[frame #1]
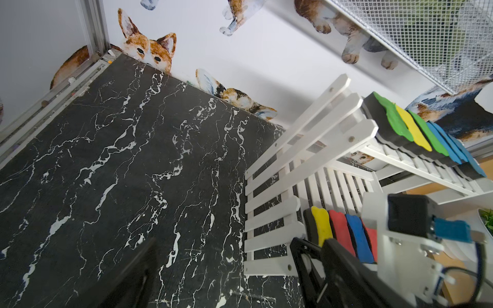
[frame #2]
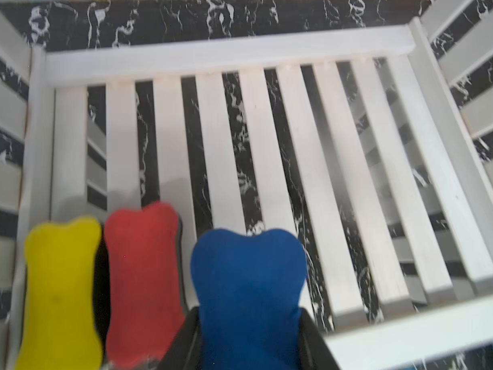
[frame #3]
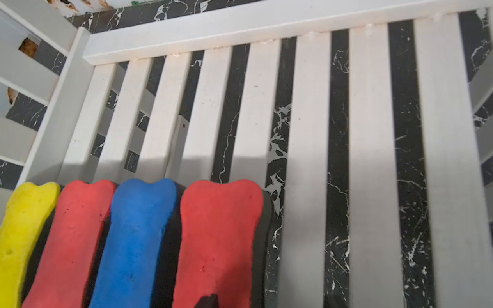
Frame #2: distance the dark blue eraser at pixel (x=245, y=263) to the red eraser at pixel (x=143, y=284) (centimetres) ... 7
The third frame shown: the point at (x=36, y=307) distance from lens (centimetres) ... 13
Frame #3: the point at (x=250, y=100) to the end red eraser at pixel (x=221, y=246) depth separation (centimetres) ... 5
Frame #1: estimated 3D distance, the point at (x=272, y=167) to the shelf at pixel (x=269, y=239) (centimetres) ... 12
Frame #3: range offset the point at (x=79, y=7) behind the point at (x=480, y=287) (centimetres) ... 48
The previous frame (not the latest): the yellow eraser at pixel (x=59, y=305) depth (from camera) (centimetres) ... 13
